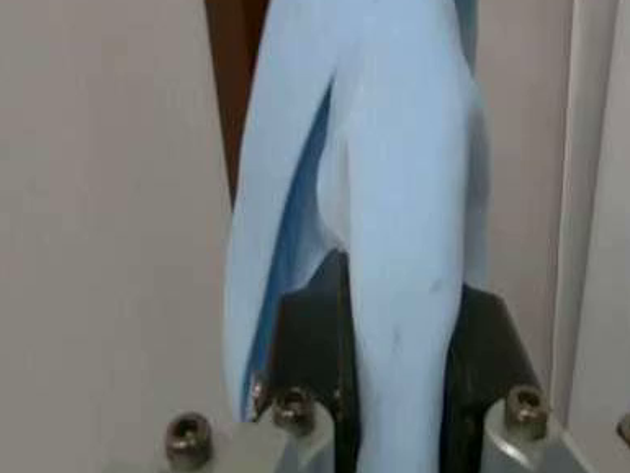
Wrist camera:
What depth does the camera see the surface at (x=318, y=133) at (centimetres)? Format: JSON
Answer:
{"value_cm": 13.5}
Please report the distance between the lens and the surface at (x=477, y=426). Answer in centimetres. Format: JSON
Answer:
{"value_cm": 9.2}
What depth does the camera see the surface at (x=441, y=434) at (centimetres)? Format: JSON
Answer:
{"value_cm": 9.9}
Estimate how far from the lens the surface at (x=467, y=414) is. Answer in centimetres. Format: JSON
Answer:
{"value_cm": 9.3}
